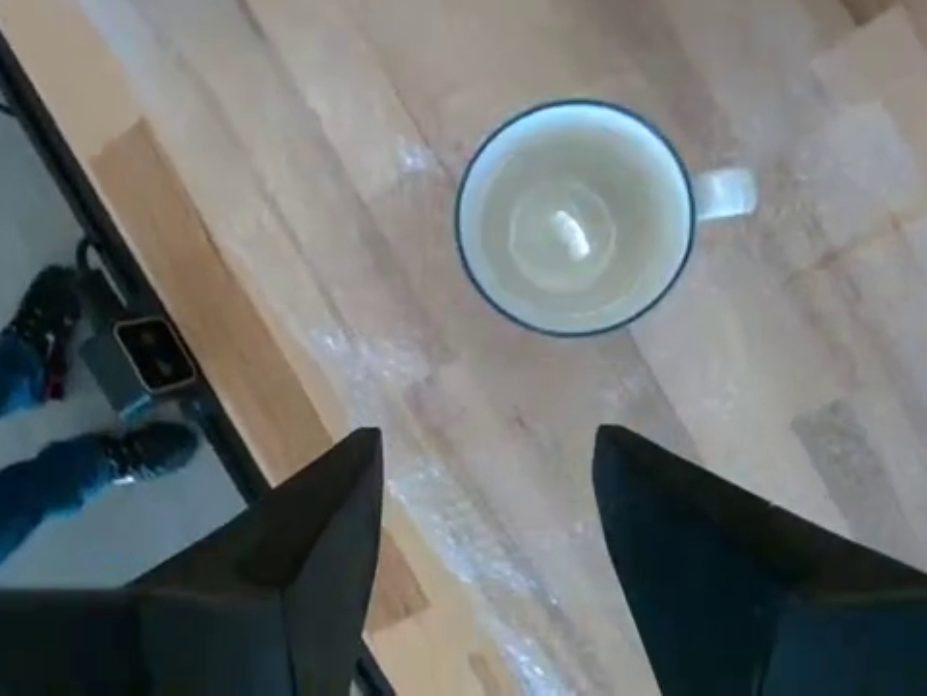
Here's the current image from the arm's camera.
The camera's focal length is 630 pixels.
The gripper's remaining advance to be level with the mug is 233 mm.
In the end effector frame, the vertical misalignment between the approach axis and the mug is 13 mm up.
